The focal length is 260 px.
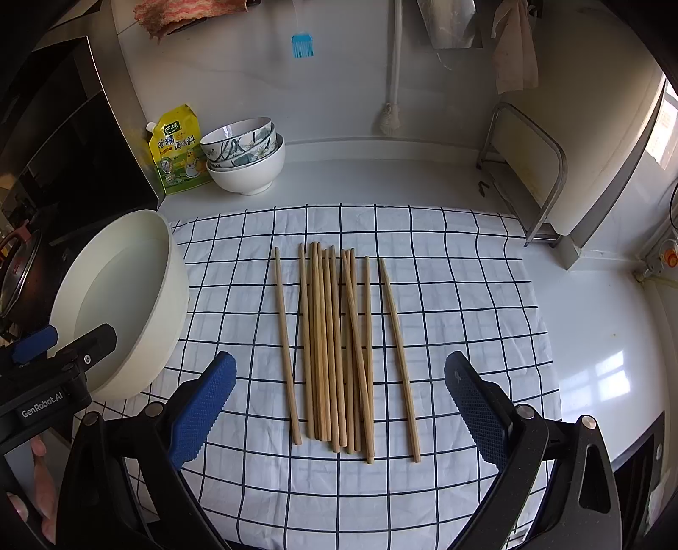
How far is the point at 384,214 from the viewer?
333mm

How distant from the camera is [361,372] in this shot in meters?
0.247

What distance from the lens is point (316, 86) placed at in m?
0.340

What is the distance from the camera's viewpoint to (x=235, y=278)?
32.2cm

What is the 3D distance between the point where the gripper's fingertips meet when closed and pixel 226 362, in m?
0.058

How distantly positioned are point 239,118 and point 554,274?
23.49 inches

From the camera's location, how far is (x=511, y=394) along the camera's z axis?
0.740 feet

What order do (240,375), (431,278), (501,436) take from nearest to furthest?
(501,436) < (240,375) < (431,278)

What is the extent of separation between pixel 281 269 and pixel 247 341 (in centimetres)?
10.2

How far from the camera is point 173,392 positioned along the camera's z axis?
24.4 cm

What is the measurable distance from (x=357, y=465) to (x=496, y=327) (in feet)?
0.716

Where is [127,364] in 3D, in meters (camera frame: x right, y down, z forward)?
(-0.208, 0.074, 0.184)

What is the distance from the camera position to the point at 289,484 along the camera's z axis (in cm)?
19.7

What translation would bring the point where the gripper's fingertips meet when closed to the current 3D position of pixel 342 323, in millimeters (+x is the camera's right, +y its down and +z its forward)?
(1, 2, 155)

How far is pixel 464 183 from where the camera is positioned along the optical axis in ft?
1.362

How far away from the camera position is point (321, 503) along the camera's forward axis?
0.609 ft

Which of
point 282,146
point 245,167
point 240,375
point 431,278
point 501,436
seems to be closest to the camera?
point 501,436

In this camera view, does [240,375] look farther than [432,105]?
No

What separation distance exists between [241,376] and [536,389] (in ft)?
1.104

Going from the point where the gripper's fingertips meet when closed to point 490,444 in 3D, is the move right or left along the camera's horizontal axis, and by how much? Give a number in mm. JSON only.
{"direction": "right", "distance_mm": 48}

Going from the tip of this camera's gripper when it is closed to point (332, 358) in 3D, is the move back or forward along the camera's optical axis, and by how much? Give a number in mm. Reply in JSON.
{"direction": "forward", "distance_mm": 131}

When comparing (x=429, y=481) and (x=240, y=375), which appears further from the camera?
(x=240, y=375)

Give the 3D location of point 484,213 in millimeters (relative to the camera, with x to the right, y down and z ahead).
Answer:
(209, -110, 327)

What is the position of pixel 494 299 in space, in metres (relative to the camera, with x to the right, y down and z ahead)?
(0.193, 0.014, 0.287)

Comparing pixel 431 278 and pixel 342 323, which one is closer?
pixel 342 323

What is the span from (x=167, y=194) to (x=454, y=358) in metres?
0.598

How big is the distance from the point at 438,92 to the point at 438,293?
13.80 inches
